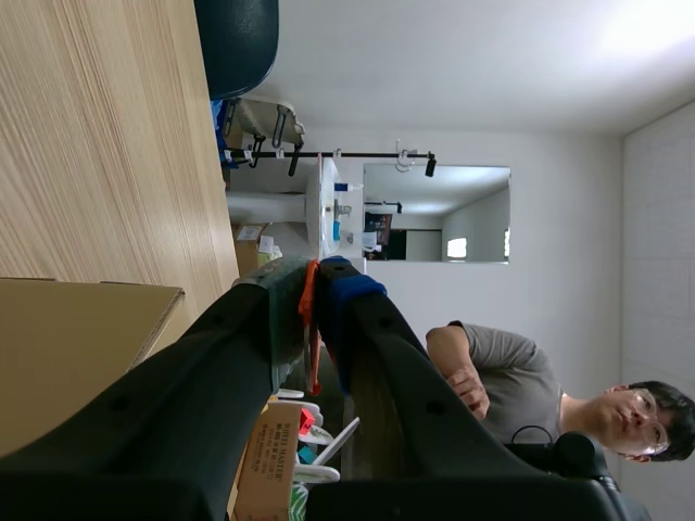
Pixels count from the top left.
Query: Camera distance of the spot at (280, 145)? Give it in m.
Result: The camera is 2.262 m from the spot at (280, 145).
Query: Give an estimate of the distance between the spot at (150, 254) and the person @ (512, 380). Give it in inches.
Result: Approximately 36.9 in.
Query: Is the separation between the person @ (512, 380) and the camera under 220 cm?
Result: Yes
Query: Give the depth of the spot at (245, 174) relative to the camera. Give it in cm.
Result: The depth is 244.5 cm.
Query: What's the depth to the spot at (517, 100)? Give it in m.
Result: Somewhere near 2.088 m.
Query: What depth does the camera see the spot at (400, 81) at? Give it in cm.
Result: The depth is 194.2 cm.
